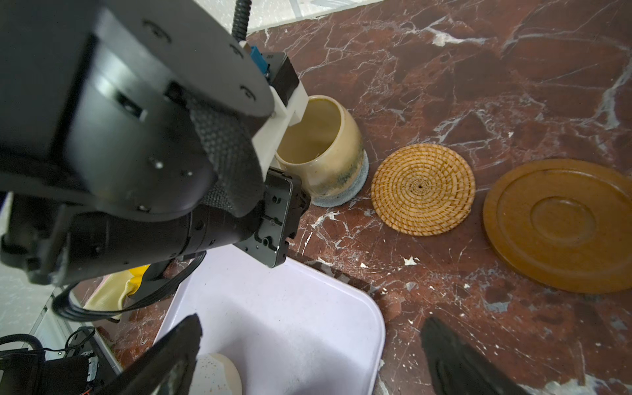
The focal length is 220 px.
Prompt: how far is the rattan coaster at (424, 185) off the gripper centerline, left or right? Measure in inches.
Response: 5.4 inches to the right to line up with the rattan coaster at (424, 185).

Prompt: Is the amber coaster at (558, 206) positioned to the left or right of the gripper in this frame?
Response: Should be right.

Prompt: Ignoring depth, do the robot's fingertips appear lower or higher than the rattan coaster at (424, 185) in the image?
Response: The robot's fingertips are lower in the image.

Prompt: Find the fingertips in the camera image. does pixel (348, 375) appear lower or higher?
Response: Pixel (348, 375) is lower in the camera image.

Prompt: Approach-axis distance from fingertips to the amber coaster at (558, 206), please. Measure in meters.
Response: It's 0.108 meters.

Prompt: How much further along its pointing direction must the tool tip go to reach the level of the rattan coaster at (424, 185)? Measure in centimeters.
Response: That'd be 17.0 centimeters.

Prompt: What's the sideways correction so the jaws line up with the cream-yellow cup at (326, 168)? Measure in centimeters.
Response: For the cream-yellow cup at (326, 168): 2.1 centimeters to the right.

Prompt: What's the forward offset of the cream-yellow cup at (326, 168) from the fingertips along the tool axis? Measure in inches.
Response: 6.0 inches ahead.

